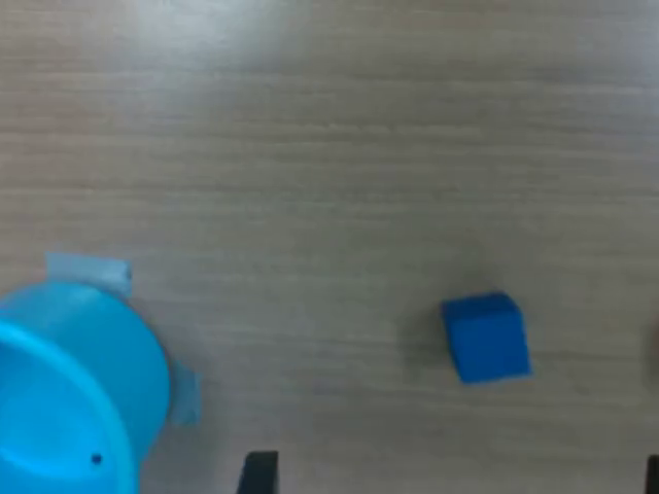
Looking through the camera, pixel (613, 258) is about 25.2cm away.
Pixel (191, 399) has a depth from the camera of 26.4cm.
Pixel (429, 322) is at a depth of 25.7cm.
